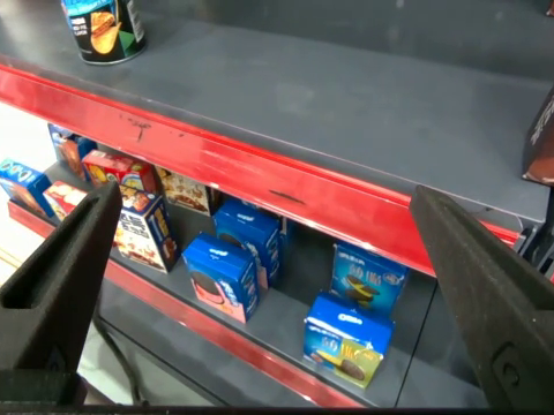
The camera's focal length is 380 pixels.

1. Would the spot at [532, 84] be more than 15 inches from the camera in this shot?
No.
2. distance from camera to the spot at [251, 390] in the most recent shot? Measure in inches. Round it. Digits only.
30
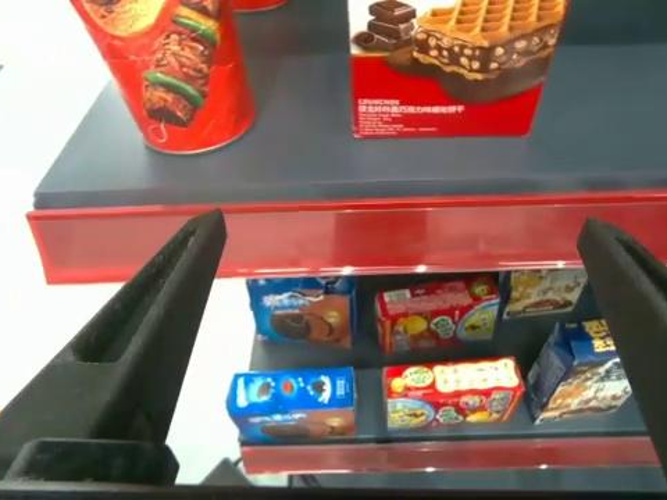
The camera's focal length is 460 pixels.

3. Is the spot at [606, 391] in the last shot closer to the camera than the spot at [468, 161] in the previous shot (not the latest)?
No.
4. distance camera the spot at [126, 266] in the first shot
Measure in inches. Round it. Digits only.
26
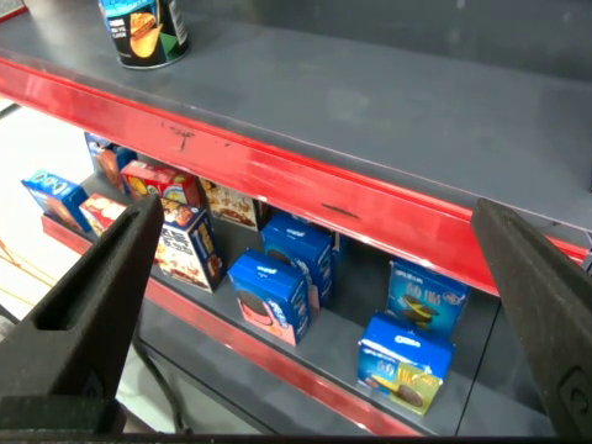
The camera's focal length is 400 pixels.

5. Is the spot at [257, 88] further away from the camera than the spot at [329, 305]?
No.
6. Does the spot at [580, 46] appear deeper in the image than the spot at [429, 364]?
No.
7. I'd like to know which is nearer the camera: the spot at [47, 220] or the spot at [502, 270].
spot at [502, 270]
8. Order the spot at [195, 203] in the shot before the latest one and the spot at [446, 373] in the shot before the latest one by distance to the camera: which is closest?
spot at [195, 203] in the shot before the latest one
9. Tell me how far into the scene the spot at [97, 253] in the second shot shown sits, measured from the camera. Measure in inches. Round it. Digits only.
9
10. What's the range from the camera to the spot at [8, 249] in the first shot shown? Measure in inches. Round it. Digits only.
46
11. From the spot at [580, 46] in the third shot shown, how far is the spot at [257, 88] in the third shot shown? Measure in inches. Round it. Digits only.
10
